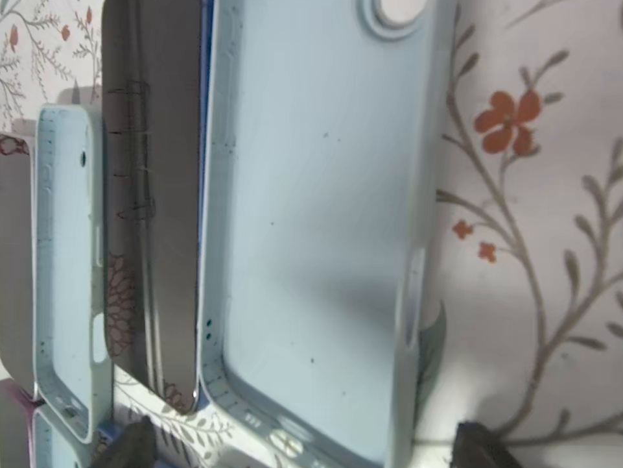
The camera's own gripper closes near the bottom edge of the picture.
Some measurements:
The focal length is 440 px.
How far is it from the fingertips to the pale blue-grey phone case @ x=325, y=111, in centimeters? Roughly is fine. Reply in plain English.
The separation between the fingertips and the pale blue-grey phone case @ x=325, y=111 measures 8cm.

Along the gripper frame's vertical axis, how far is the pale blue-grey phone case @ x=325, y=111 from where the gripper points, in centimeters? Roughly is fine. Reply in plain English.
The gripper's vertical error to the pale blue-grey phone case @ x=325, y=111, expressed in its own frame, is 5cm up.

